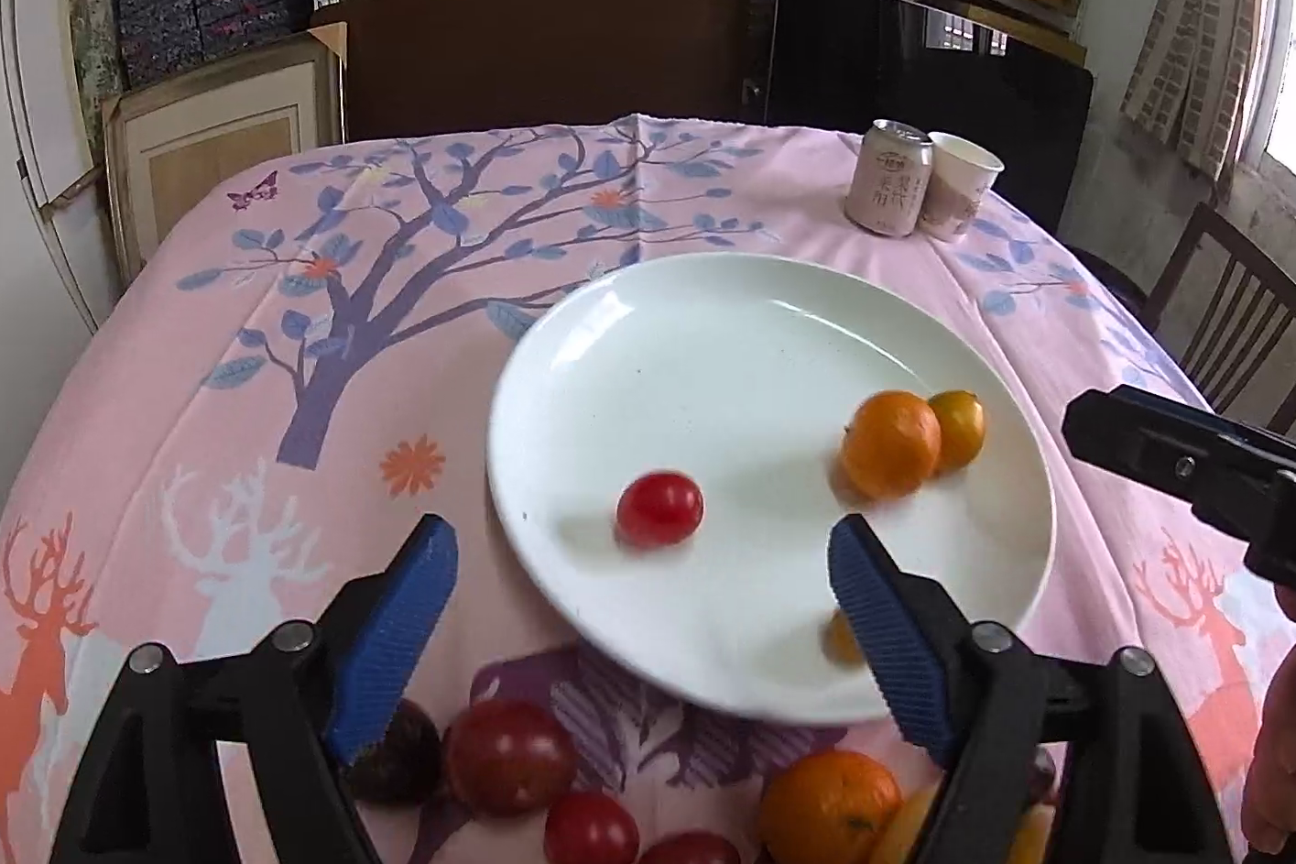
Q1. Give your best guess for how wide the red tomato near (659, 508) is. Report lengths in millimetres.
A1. 33

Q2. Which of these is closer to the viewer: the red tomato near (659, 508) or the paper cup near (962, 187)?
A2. red tomato

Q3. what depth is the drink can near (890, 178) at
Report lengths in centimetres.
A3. 40.7

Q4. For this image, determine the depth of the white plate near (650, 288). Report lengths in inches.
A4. 11.9

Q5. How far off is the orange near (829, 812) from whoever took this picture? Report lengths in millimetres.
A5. 117

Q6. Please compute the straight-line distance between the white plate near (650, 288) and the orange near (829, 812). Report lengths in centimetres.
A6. 25.7

